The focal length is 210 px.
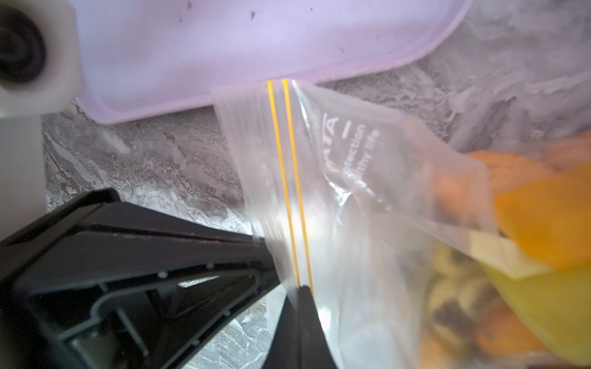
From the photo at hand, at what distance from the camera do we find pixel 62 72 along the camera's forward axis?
6.5 centimetres

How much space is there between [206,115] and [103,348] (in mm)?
127

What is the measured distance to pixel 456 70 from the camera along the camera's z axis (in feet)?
0.338

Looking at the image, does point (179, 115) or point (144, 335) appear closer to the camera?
point (144, 335)

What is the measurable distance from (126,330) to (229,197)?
9.5 centimetres

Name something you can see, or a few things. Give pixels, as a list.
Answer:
- ziploc bag (351, 178)
- twin orange zip lines (284, 178)

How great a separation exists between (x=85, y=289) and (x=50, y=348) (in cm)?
1.7

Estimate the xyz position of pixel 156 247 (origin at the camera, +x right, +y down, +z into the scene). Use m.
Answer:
(-0.050, 0.023, 0.075)

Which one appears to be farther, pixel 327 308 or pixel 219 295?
pixel 327 308

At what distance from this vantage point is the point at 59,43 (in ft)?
0.205

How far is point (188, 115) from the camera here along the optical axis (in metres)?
0.156

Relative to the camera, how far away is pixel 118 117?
0.168 m

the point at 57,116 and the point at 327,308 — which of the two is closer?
the point at 327,308

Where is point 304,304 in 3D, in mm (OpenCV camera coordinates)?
(4, 45, 81)

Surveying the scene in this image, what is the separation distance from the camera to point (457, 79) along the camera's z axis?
0.104 metres

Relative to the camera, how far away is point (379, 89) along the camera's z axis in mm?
115

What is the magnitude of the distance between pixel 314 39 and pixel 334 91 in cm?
2.8

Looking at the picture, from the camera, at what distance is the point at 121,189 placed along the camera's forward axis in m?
0.197
